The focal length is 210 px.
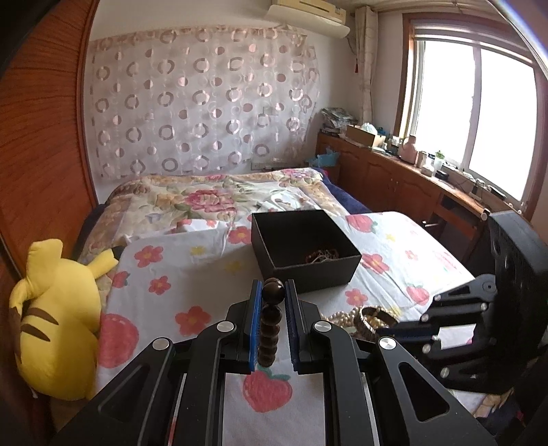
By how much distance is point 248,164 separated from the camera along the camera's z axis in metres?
2.089

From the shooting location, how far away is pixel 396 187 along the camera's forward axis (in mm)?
1398

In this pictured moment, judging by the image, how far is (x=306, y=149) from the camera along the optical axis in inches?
86.62

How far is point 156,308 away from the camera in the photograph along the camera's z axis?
231 millimetres

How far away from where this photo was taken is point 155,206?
3.063ft

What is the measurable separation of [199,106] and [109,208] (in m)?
1.262

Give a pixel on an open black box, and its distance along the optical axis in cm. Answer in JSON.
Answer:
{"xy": [305, 250], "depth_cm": 35.7}

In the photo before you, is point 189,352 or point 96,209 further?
point 96,209

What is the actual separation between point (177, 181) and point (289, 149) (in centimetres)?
133.1

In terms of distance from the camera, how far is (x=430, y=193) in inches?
44.37

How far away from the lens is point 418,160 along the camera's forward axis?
4.487 feet

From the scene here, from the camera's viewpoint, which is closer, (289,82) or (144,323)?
(144,323)

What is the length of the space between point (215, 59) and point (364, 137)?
152.5 cm

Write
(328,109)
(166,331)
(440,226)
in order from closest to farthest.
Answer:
(166,331) < (440,226) < (328,109)

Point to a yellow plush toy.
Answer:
(58, 329)

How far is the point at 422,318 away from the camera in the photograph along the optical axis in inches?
5.38

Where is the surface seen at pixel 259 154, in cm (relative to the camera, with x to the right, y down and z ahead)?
(-15.0, -80.7, 206.0)

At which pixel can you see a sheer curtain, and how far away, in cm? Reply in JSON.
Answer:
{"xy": [202, 100], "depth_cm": 154.6}

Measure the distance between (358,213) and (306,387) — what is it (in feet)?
3.515

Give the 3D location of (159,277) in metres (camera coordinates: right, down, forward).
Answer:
(-0.169, 0.065, 0.275)

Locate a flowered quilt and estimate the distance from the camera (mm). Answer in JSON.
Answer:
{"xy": [212, 199], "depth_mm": 1068}
